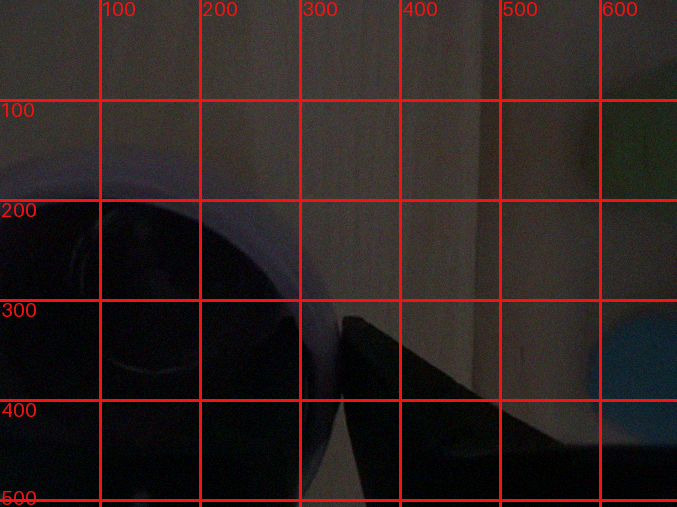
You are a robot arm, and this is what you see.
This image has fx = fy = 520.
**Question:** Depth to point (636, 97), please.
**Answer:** about 10.2 inches

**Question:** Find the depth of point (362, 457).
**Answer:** about 3.5 inches

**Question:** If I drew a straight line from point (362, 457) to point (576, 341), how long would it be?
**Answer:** about 9.6 inches

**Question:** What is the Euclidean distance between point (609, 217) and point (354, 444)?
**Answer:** about 9.9 inches

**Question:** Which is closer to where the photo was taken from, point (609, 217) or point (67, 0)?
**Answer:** point (67, 0)

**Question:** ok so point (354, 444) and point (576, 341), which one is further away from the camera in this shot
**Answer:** point (576, 341)

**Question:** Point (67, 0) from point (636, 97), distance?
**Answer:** about 9.9 inches

